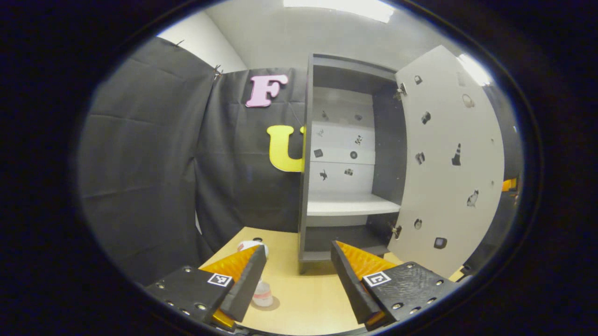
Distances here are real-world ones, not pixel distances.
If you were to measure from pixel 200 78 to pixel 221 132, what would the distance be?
1.862 ft

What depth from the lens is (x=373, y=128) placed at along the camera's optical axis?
0.713 m

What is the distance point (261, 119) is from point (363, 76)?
0.669 meters

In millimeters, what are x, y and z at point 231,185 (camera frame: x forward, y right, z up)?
(888, -427, -115)

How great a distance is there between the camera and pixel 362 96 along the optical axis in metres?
0.698

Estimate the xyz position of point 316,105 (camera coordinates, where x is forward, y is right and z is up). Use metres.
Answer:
(0.704, 0.094, 0.381)

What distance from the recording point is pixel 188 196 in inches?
29.69

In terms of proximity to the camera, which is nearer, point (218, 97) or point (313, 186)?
point (313, 186)

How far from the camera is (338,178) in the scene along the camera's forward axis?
28.94 inches

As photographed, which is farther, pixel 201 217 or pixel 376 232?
pixel 201 217

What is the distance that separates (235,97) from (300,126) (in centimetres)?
54.2

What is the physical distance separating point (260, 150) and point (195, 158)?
0.468m

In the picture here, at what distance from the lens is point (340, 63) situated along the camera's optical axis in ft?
1.412

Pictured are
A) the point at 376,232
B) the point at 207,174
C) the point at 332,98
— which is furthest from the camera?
the point at 207,174

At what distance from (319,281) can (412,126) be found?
29.49 inches

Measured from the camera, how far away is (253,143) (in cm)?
88.8

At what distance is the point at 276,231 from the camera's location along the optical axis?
88.0cm

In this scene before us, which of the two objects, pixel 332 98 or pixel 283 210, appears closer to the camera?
pixel 332 98

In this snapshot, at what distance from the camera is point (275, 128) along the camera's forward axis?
0.885 metres

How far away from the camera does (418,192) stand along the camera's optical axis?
1.182 feet

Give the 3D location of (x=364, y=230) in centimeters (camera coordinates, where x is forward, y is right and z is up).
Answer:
(64.9, 33.4, -35.0)

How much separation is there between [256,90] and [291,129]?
0.449 meters

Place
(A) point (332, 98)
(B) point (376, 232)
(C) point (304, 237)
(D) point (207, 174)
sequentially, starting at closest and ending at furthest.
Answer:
(C) point (304, 237), (B) point (376, 232), (A) point (332, 98), (D) point (207, 174)
